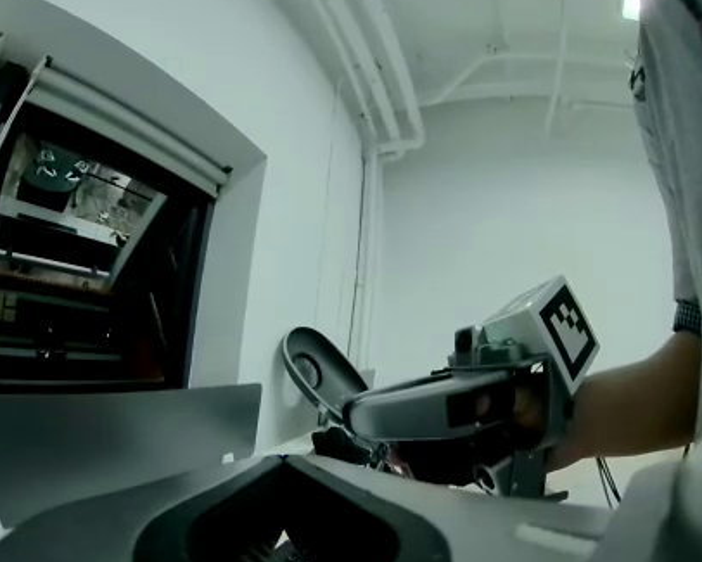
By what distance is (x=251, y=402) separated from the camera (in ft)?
2.078

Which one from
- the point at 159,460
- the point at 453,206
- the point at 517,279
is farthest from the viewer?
the point at 453,206

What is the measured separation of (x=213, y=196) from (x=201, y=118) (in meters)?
0.304

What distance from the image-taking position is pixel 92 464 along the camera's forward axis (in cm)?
23.0

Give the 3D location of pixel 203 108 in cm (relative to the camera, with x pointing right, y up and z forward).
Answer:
(-39.1, 52.5, 62.3)

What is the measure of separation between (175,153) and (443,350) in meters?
1.900

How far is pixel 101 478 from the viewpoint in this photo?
237mm

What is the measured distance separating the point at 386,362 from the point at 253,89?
181.4 cm

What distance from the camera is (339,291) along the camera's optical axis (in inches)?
61.24

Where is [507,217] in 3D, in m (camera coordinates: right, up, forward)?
(1.192, 0.505, 1.945)

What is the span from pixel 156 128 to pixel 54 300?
3.078 ft

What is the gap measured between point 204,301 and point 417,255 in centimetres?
164.5

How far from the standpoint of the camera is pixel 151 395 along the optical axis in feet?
1.196

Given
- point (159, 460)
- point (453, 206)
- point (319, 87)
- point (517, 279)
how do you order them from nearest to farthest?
point (159, 460), point (319, 87), point (517, 279), point (453, 206)

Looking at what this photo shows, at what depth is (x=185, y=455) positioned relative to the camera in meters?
0.418

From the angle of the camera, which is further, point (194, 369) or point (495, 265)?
point (495, 265)

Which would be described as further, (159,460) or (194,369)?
(194,369)

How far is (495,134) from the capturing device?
2.152 meters

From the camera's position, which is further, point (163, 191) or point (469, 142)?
point (469, 142)

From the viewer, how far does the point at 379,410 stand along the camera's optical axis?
5.99 inches

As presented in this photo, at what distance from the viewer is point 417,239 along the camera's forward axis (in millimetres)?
2107

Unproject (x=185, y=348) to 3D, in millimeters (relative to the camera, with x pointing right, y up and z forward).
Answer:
(-570, -225, 759)

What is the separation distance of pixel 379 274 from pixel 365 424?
1.949 m
